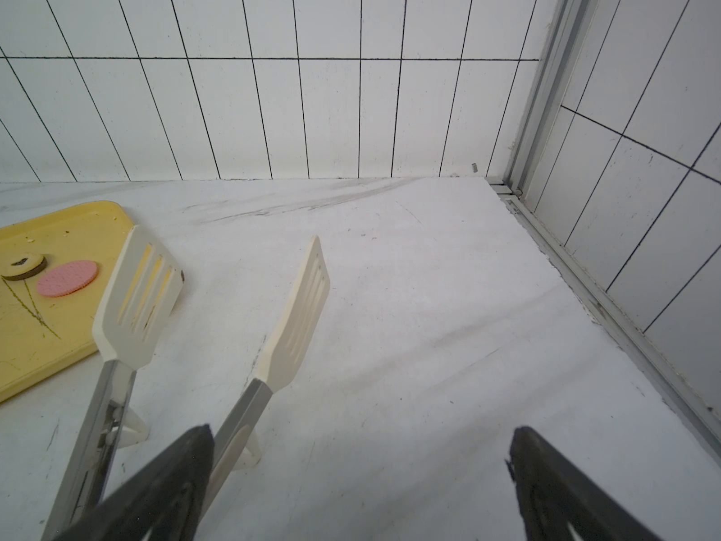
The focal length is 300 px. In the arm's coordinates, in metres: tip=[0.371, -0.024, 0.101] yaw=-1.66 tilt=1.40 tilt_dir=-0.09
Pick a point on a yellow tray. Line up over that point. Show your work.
Yellow tray: at (14, 335)
Going straight down, the gripper lands at: (360, 533)
Gap right in the picture ~ -0.263 m
Gap up in the picture ~ 0.109 m
Picture right, in the arm's axes = (cos(yaw), sin(yaw)) = (cos(-1.66), sin(-1.66)) = (-0.089, -0.996)
Picture up, in the arm's axes = (-sin(yaw), cos(yaw)) = (0.996, -0.089)
Move = gap right * picture right + gap up * picture up = -0.263 * (-0.089, -0.996) + 0.109 * (0.996, -0.089) = (0.132, 0.252) m
Target = tip + move = (0.371, -0.024) + (0.132, 0.252) = (0.503, 0.228) m
Length of the move = sqrt(0.132**2 + 0.252**2) = 0.284 m
Lined up already (within 0.02 m)? 0.284 >= 0.02, so no
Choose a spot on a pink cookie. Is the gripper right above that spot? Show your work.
Pink cookie: at (74, 275)
Going straight down, the gripper lands at: (360, 533)
Gap right in the picture ~ -0.260 m
Gap up in the picture ~ 0.170 m
Picture right, in the arm's axes = (cos(yaw), sin(yaw)) = (cos(-1.66), sin(-1.66)) = (-0.089, -0.996)
Picture up, in the arm's axes = (-sin(yaw), cos(yaw)) = (0.996, -0.089)
Move = gap right * picture right + gap up * picture up = -0.260 * (-0.089, -0.996) + 0.170 * (0.996, -0.089) = (0.192, 0.244) m
Target = tip + move = (0.371, -0.024) + (0.192, 0.244) = (0.563, 0.220) m
Length of the move = sqrt(0.192**2 + 0.244**2) = 0.310 m
Lined up (within 0.02 m)? 0.310 >= 0.02, so no
